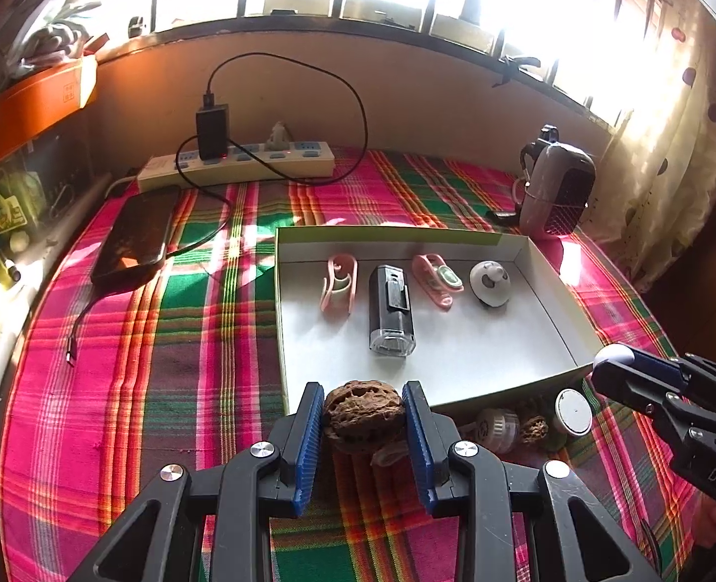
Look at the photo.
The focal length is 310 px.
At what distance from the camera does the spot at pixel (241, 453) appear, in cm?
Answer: 7.2 cm
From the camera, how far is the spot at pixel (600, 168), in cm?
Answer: 55.0 cm
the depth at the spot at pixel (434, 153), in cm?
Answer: 50.0 cm
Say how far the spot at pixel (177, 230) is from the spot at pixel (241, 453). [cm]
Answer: 26.0 cm
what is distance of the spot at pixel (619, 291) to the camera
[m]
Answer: 0.319 m
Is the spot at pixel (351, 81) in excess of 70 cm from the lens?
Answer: no
